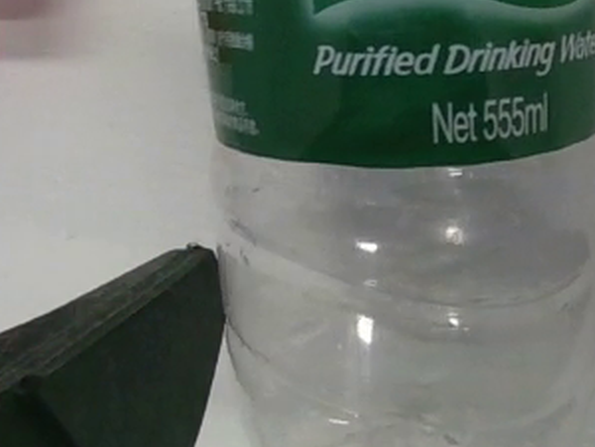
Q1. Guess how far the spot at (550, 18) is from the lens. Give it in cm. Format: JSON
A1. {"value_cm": 11.4}

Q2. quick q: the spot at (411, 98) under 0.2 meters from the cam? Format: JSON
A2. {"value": true}

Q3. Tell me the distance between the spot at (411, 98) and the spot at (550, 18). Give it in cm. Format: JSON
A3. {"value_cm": 2.2}

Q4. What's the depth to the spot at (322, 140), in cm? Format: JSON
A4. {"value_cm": 12.2}

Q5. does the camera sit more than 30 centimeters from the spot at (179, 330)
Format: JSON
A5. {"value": false}

